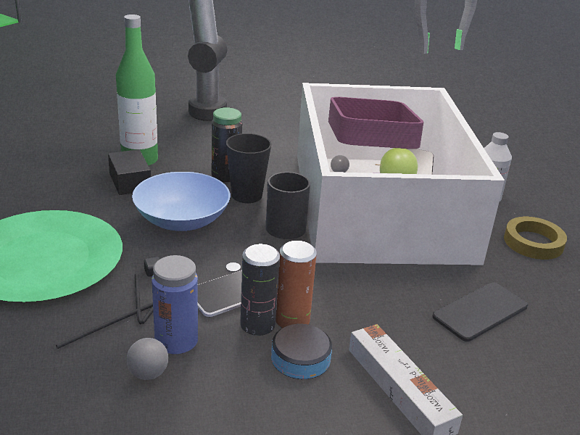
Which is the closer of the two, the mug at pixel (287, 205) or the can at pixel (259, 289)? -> the can
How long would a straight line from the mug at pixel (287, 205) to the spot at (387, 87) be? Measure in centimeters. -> around 40 centimetres
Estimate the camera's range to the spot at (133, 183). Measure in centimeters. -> around 139 centimetres
